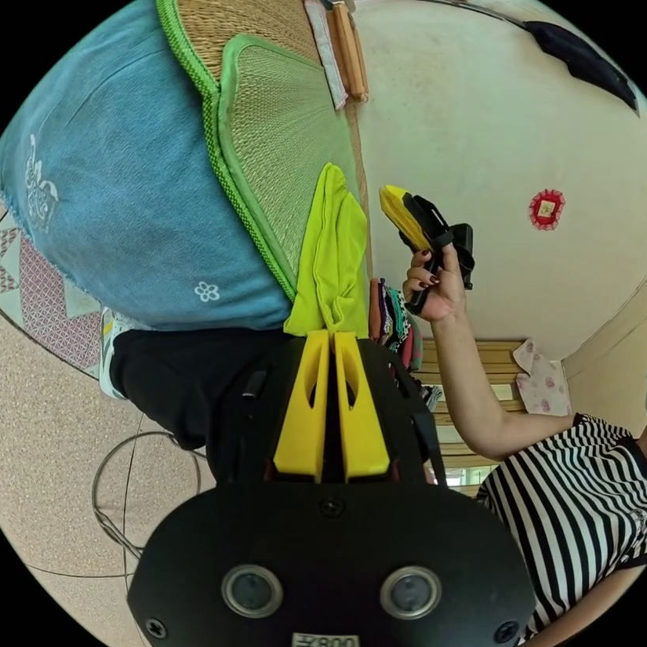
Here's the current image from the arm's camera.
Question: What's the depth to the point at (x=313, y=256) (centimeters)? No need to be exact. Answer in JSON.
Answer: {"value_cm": 44}

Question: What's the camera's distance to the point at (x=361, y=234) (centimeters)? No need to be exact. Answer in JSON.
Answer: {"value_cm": 76}

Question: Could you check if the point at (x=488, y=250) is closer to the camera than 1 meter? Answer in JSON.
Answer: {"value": false}

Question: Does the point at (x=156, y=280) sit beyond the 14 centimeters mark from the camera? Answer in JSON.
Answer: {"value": true}

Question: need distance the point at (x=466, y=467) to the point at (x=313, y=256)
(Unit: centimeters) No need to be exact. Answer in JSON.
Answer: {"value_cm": 379}

